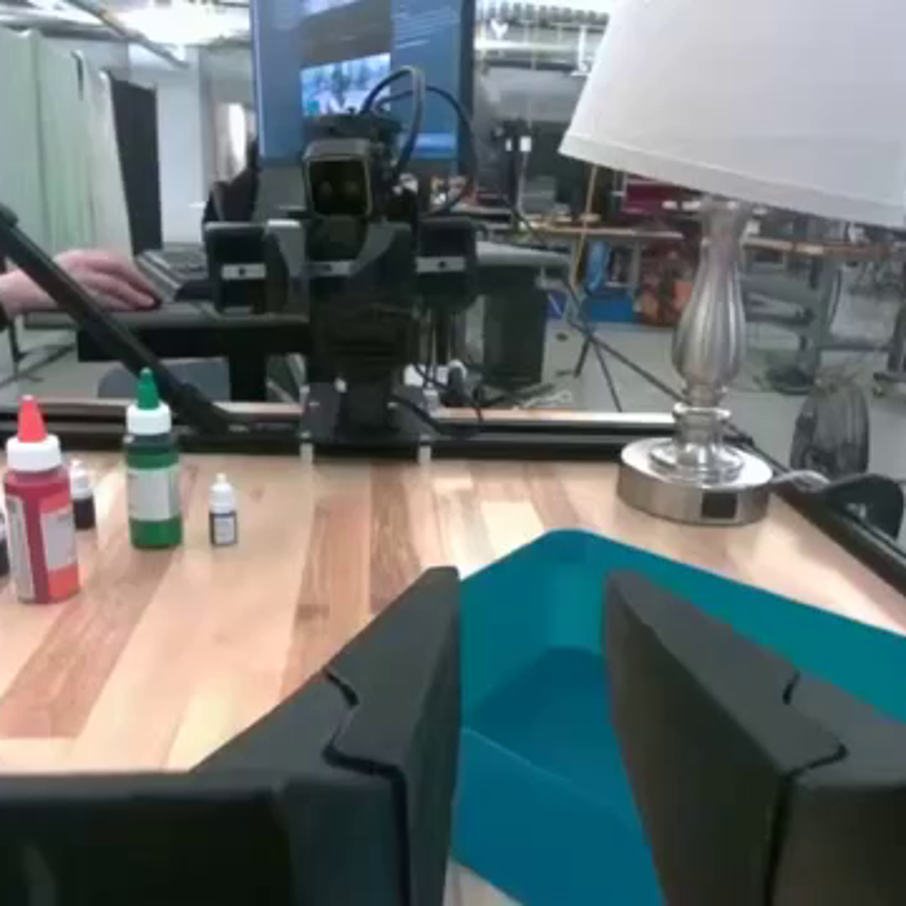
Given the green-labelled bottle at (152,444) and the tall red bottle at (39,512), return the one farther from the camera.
It would be the green-labelled bottle.

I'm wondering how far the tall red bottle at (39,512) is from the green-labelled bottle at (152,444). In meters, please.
I'd say 0.091 m.

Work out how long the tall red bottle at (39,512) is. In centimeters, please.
It's about 12.0 cm long.

